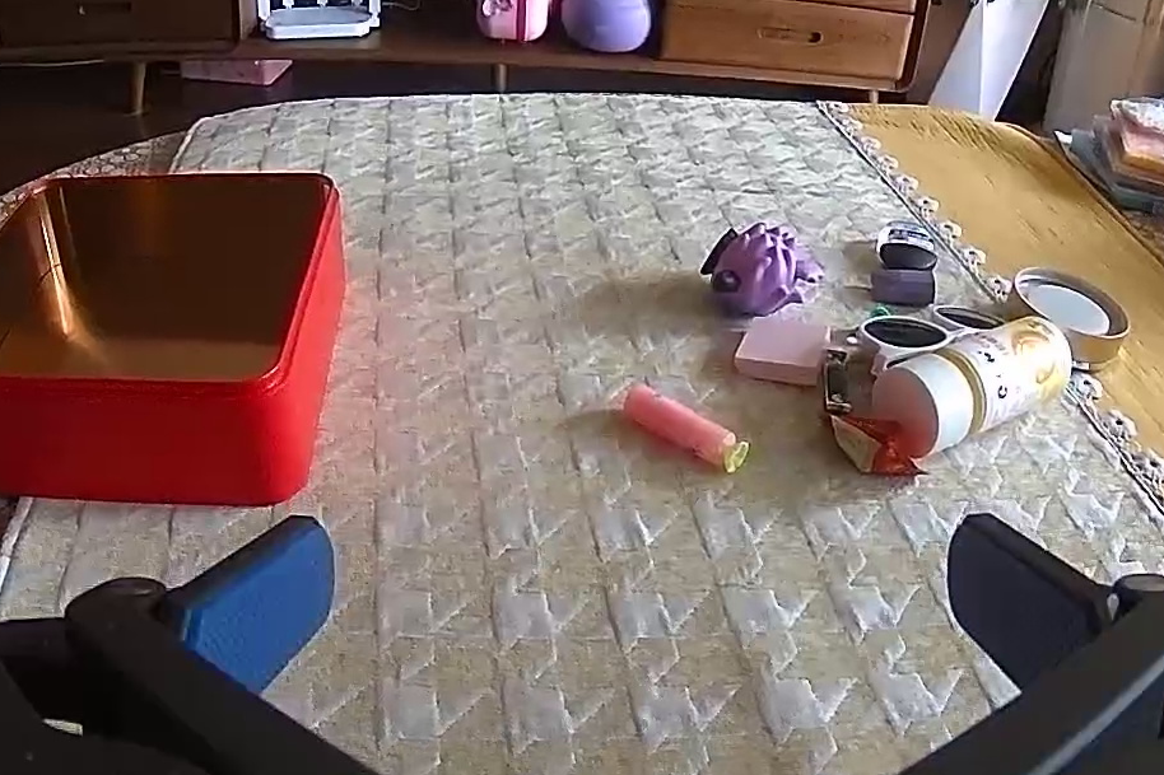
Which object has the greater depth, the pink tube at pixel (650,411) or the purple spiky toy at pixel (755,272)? the purple spiky toy
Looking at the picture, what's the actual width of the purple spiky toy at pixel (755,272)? roughly 54 mm
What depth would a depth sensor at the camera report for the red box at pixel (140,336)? roughly 462 mm
